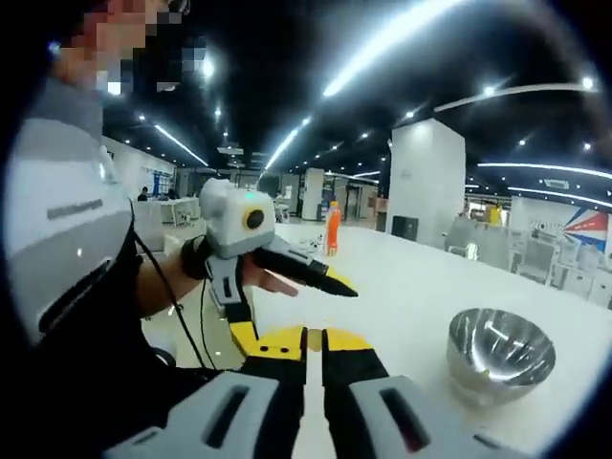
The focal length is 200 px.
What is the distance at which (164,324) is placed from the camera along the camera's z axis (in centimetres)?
121.3

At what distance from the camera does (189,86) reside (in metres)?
2.381

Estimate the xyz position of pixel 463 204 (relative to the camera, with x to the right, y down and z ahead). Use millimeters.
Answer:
(2670, -482, 2899)

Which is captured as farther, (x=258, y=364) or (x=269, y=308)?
(x=269, y=308)

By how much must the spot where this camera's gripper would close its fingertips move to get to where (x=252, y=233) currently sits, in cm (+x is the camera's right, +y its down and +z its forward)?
(-8.1, -5.2, 9.1)

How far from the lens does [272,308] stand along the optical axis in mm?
412

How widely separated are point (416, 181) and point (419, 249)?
222.6 centimetres

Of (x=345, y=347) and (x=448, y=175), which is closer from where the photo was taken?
(x=345, y=347)

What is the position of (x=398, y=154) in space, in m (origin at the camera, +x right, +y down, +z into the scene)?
(1.540, -1.416, 3.322)

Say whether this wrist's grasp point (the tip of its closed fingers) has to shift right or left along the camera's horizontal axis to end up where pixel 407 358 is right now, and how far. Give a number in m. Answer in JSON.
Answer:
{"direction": "right", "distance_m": 0.145}

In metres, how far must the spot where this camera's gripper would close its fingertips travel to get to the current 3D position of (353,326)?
0.282

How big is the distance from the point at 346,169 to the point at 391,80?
3.484m

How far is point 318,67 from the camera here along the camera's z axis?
2.132 metres

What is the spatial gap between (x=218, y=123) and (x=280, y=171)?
7.806 feet

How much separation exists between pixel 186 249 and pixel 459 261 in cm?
119.2

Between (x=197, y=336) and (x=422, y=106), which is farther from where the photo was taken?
(x=422, y=106)

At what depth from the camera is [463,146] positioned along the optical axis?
9.120 feet

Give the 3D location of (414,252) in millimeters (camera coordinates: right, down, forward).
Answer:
(573, 127, 1060)

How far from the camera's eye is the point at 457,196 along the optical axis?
9.297 feet

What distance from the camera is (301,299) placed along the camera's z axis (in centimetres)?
46.8

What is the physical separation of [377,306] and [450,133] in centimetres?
366.9

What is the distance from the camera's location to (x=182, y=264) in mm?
264

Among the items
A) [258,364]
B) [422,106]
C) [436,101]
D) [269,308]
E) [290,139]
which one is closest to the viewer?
[258,364]

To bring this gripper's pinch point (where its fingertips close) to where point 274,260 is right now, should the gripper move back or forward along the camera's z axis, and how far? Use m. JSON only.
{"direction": "forward", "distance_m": 0.123}

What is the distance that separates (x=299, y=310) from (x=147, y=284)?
1.040 ft

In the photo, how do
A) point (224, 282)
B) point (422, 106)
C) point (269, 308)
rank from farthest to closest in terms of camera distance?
point (422, 106), point (269, 308), point (224, 282)

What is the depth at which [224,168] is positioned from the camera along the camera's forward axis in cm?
562.3
